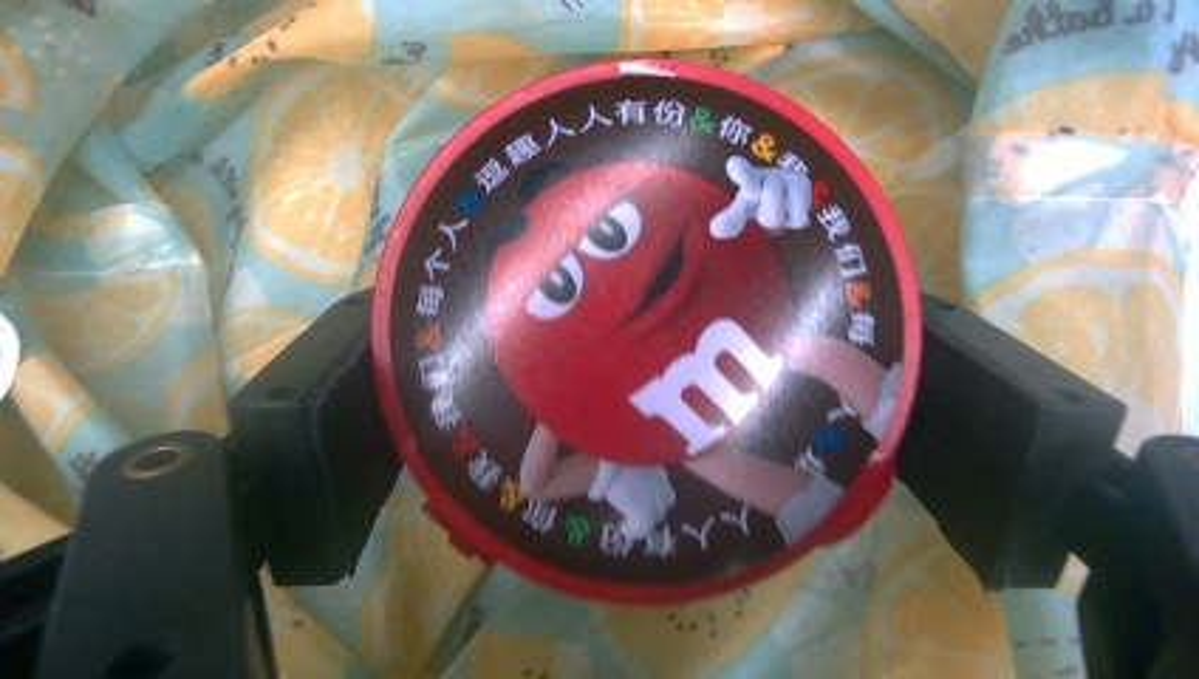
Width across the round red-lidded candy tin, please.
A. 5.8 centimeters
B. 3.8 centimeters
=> A. 5.8 centimeters
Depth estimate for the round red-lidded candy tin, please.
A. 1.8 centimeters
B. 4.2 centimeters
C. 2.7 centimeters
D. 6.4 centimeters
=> D. 6.4 centimeters
